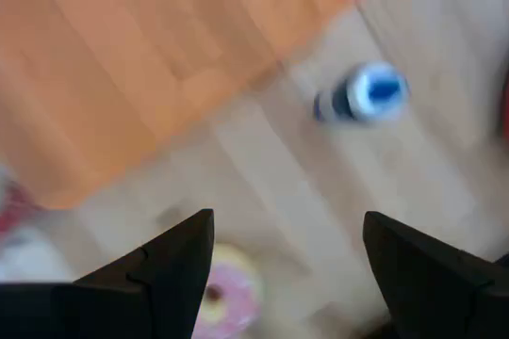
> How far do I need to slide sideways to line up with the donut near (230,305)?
Left 36 millimeters.
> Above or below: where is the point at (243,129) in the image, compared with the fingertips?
Above.
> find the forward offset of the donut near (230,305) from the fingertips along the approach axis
Approx. 95 millimeters.
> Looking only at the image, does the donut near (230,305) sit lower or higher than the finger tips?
Lower.
